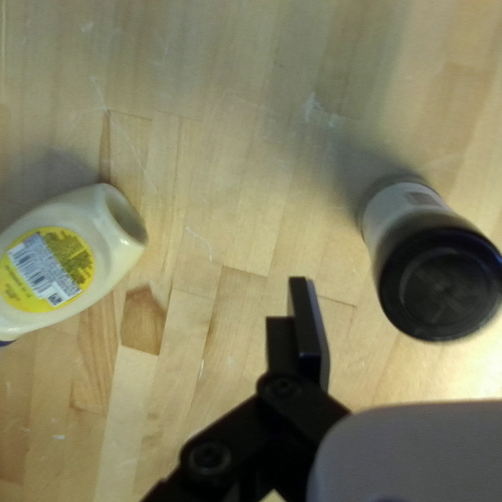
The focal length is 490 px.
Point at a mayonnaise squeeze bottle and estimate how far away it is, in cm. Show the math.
Pixel: (52, 265)
Opposite edges: (0, 234), (57, 322)
Size in the image = sqrt((57 - 0)^2 + (322 - 234)^2) = 105 px
Real size: about 5.7 cm
Depth = focal length * real size / size in the image = 490 * 5.7 / 105 = 26.6 cm
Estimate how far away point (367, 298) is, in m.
0.291
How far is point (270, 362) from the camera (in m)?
0.118
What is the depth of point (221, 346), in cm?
31.4
